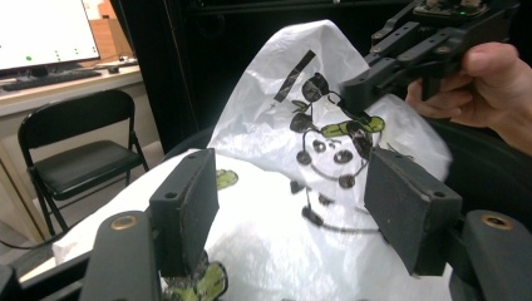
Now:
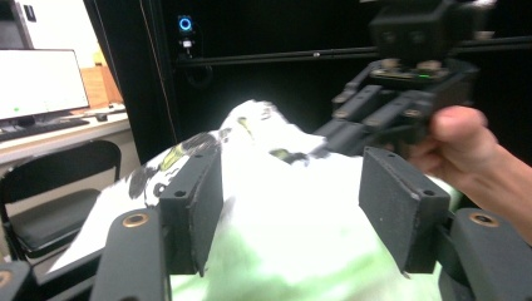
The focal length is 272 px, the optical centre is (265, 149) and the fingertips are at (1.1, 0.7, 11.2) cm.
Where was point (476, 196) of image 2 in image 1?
[507, 133]
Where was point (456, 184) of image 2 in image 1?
[486, 120]
